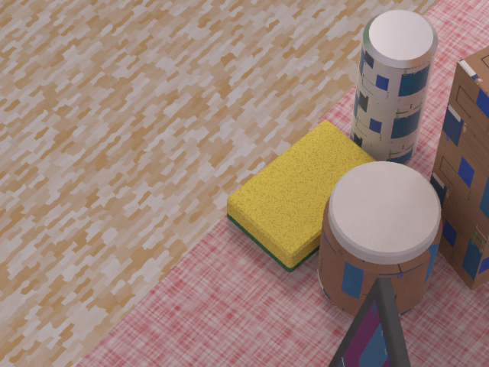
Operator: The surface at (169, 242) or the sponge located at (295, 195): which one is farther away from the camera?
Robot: surface at (169, 242)
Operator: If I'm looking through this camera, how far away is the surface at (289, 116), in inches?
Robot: 85.6
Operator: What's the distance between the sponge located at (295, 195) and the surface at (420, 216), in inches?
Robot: 4.8
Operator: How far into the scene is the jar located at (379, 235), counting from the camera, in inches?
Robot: 35.3
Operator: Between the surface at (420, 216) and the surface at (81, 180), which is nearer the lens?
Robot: surface at (420, 216)
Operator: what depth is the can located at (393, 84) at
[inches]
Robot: 37.2
